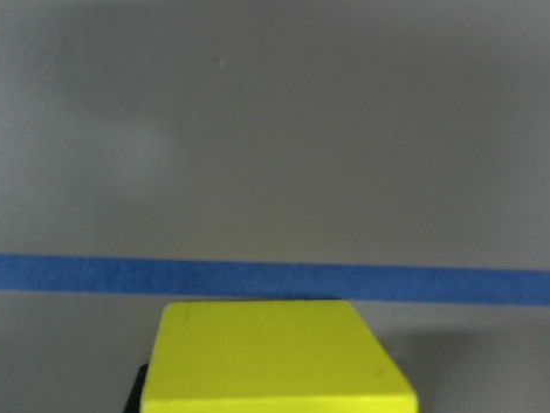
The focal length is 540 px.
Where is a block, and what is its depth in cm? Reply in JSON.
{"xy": [261, 387], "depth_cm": 10.3}
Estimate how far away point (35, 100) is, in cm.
13.9
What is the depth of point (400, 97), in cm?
13.9
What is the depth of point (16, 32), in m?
0.137
